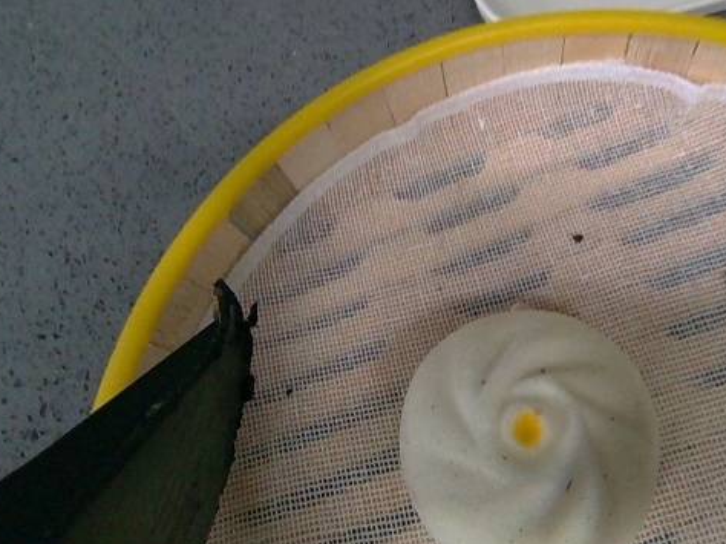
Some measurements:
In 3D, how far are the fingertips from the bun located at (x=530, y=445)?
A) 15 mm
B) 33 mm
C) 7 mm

B)

